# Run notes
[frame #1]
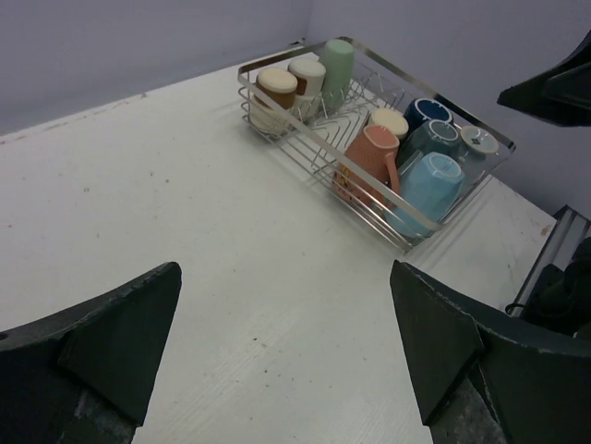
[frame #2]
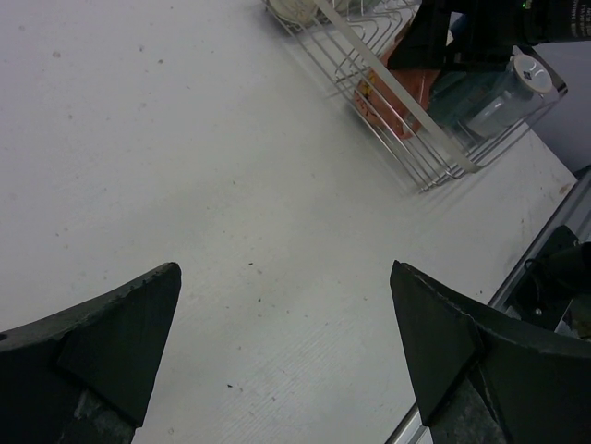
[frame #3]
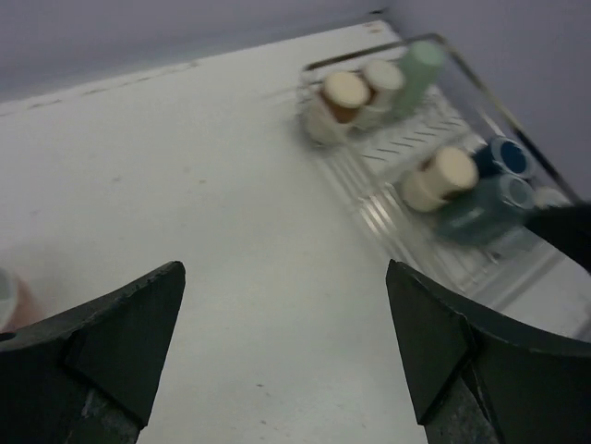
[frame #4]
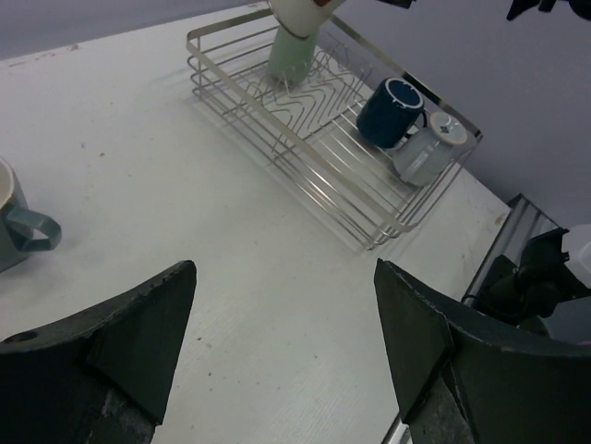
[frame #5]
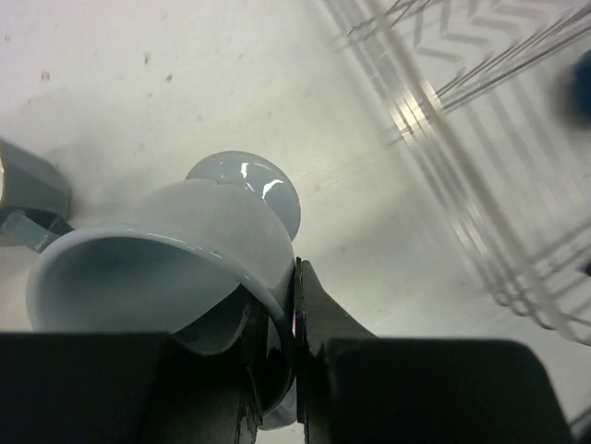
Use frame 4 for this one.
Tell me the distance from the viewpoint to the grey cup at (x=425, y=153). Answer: 22.6 inches
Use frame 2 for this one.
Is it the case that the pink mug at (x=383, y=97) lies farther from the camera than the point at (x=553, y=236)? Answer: no
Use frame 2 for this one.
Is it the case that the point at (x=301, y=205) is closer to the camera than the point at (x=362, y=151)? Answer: yes
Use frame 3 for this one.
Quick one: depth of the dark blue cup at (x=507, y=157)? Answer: 20.9 inches
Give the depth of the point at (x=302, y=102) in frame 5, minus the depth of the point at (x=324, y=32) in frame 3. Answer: -13.4 inches
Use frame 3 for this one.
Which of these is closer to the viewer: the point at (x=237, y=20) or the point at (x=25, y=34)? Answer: the point at (x=25, y=34)
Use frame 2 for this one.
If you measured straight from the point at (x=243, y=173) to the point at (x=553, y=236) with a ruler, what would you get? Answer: 19.1 inches
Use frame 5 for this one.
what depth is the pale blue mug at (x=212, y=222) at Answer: 4.1 inches
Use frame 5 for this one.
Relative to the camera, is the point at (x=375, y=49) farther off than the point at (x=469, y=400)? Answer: yes
